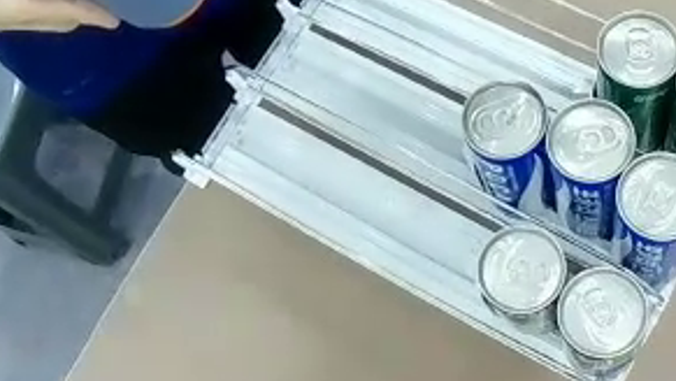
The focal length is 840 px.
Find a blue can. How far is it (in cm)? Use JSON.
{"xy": [591, 140], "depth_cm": 47.5}
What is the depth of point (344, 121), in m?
0.66
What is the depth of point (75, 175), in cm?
168.6
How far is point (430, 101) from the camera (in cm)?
64.9
